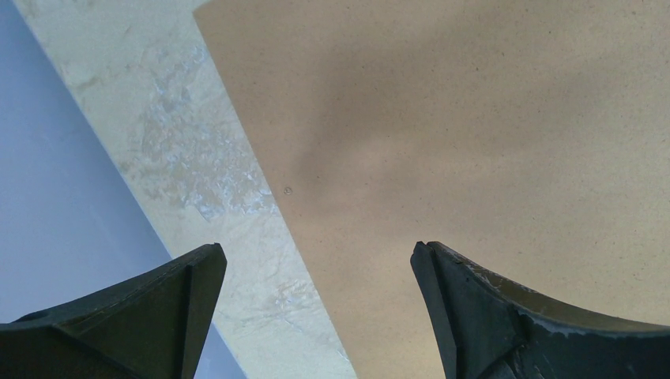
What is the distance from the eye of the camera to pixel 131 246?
287 millimetres

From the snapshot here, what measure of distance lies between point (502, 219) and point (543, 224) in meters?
0.023

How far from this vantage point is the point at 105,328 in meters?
0.074

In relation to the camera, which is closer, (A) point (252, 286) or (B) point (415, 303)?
(B) point (415, 303)

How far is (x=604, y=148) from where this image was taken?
0.174 meters

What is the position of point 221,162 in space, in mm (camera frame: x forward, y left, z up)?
(233, 82, 21)

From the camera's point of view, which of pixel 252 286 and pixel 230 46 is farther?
pixel 252 286

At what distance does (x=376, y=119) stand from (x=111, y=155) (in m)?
0.204

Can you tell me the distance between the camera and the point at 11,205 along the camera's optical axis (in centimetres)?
22.9

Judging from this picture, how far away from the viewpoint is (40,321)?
6.4 cm

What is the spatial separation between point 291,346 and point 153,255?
0.140m

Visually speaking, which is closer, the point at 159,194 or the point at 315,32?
the point at 315,32

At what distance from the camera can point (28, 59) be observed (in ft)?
0.796

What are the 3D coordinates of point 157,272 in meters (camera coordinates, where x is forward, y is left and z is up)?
(0.104, 0.057, -0.025)

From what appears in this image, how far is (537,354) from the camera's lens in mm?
66

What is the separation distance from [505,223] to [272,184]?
14.8 cm

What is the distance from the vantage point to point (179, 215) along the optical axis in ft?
0.853
